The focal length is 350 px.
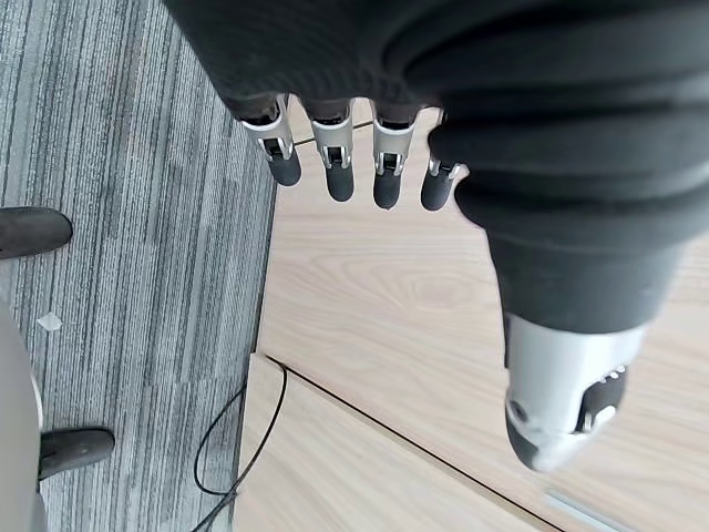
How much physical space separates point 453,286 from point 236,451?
0.654 metres

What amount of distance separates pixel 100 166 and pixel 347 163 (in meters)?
0.563

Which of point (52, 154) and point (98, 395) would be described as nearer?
point (52, 154)

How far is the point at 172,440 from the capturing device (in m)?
0.678

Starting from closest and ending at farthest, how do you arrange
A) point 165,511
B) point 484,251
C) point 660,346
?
point 660,346 → point 484,251 → point 165,511

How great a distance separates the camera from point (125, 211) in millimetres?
576

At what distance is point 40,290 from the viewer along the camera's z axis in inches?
20.38

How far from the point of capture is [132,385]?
0.618 m

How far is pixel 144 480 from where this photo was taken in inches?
25.71

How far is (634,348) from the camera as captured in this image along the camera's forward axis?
6.3 centimetres

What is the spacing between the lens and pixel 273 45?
6.4 cm

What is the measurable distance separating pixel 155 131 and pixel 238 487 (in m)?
0.710

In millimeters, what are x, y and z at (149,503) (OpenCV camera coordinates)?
(-407, 418, 663)

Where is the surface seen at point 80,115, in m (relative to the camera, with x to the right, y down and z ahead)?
(-0.421, -0.253, 0.519)

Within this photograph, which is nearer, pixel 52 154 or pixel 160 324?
pixel 52 154

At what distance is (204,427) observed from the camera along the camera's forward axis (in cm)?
72.0

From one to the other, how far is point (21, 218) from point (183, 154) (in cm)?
25.2

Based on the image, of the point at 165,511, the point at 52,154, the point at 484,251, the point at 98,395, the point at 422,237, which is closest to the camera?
the point at 484,251

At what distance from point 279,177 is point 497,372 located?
29.2 cm

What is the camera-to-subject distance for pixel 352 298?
20.38 inches

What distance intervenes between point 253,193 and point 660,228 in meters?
0.747

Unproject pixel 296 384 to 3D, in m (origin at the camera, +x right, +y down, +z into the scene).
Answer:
(-0.117, 0.175, 0.613)

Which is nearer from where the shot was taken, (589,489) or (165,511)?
(589,489)
